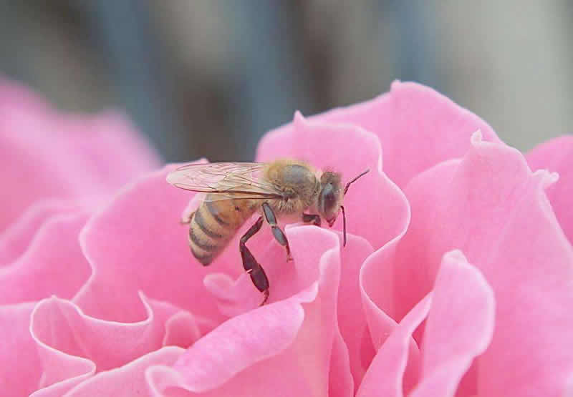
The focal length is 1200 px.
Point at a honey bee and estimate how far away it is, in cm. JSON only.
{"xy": [260, 199], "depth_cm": 8.7}
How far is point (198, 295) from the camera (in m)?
0.085
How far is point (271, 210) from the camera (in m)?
0.086
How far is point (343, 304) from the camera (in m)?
0.076
